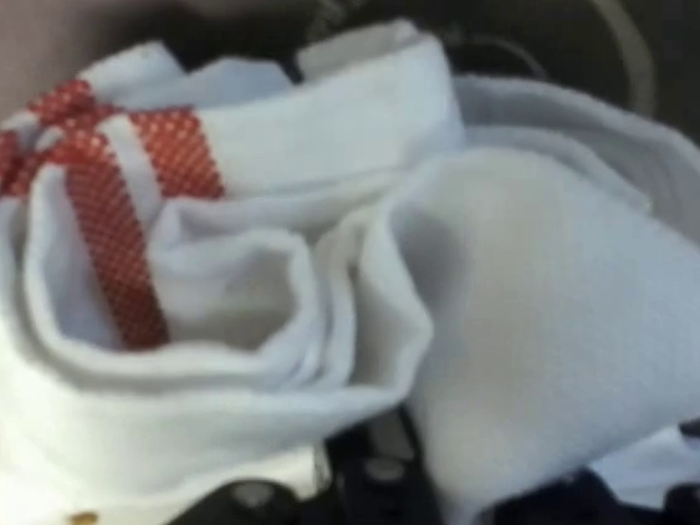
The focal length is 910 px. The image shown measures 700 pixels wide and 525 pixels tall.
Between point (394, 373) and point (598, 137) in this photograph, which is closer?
point (394, 373)

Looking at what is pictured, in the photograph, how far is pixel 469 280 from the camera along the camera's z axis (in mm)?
142

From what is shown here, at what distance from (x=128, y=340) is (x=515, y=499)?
0.219ft

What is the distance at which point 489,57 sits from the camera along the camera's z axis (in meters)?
0.165

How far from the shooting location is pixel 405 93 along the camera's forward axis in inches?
5.85

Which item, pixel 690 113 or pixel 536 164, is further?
pixel 690 113

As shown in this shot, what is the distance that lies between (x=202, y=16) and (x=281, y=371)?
0.065m

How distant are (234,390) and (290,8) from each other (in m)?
0.067

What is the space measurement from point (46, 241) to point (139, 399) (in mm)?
30

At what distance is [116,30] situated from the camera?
159 mm

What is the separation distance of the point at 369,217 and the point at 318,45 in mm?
32

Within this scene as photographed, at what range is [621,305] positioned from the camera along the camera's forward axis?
0.449 ft

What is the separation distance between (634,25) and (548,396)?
0.228 ft

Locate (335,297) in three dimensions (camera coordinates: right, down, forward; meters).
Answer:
(-0.002, 0.006, 0.143)

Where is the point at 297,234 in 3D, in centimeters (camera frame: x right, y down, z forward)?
(-0.9, -0.4, 14.9)

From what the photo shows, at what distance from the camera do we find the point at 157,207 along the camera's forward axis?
147mm

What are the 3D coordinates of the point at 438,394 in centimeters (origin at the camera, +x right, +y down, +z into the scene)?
(1.3, 2.0, 13.8)

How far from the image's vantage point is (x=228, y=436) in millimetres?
137

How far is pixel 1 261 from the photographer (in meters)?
0.140

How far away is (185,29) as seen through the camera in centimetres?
15.9
